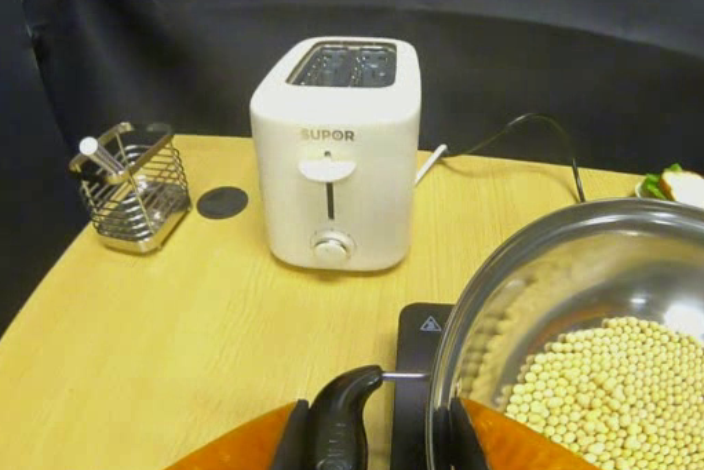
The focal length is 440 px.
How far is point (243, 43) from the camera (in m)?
0.507
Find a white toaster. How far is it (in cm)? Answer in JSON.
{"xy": [336, 97], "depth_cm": 28.0}
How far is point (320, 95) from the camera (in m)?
0.281
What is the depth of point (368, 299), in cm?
33.4
